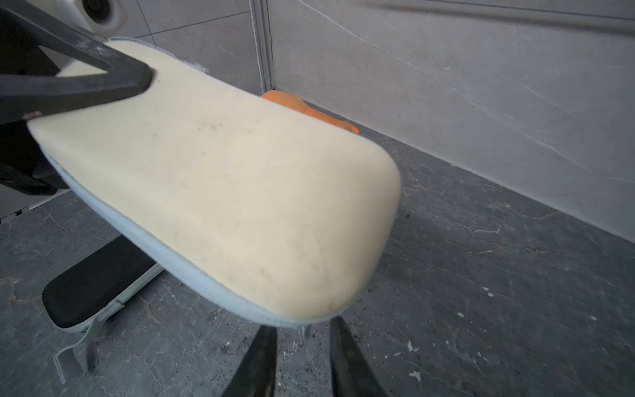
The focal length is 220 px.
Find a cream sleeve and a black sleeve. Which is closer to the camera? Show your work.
Cream sleeve: at (223, 179), depth: about 8.6 cm
Black sleeve: at (95, 275), depth: about 26.3 cm
Compare the depths: 8.6 < 26.3
Closer to the camera: cream sleeve
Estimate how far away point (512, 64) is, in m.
0.33
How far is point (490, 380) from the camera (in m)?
0.23
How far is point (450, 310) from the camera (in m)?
0.27
